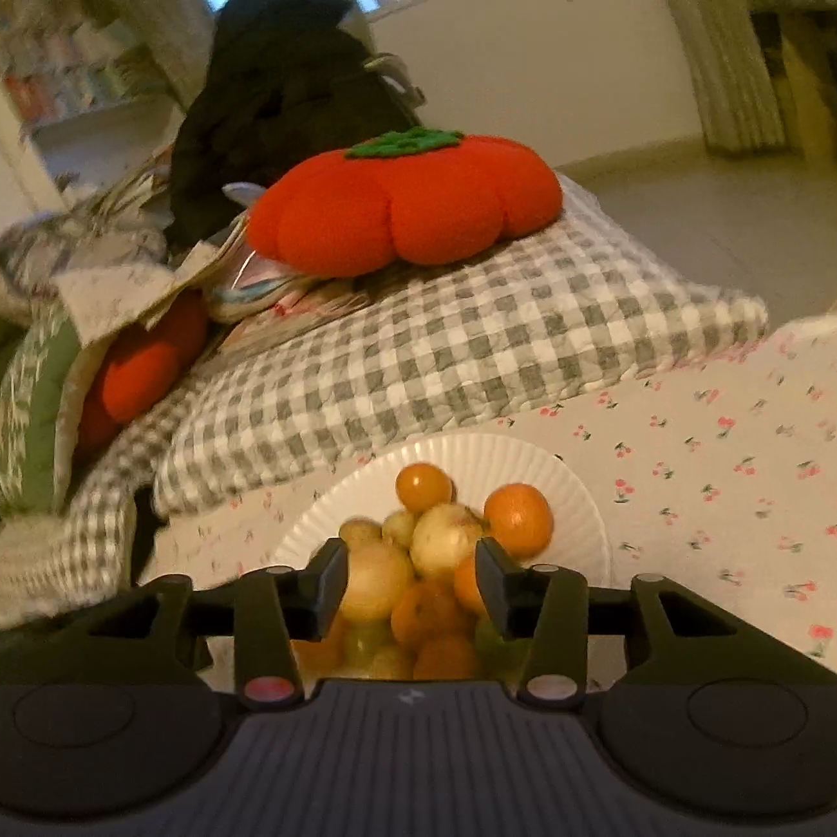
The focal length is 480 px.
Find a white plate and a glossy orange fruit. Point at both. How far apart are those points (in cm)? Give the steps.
White plate: at (479, 463), depth ≈ 28.9 cm
Glossy orange fruit: at (518, 516), depth ≈ 22.0 cm
Gap in the image plane ≈ 2.3 cm
Depth gap = 28.9 − 22.0 = 6.9 cm
Total distance = √(gap in the image plane² + depth gap²) = √(2.3² + 6.9²) = 7.3 cm
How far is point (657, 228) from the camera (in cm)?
129.2
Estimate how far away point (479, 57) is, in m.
1.554
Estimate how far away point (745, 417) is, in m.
0.259
